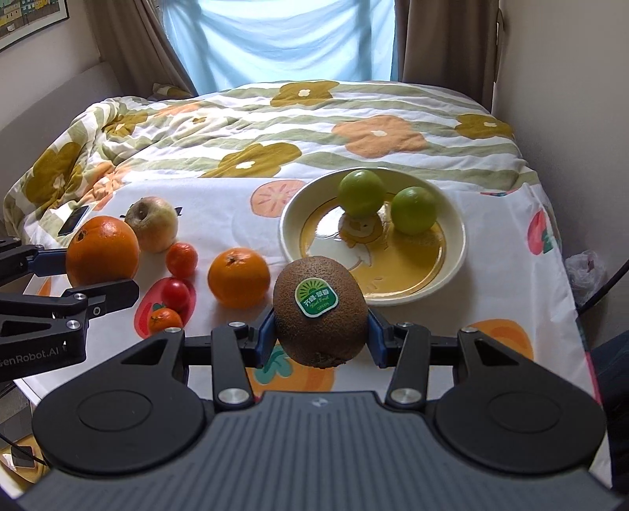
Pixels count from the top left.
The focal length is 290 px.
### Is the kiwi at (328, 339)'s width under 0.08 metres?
Yes.

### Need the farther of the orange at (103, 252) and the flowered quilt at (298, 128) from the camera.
The flowered quilt.

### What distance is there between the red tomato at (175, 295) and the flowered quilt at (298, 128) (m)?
0.738 metres.

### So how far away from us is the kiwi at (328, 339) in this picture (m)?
0.115 metres.

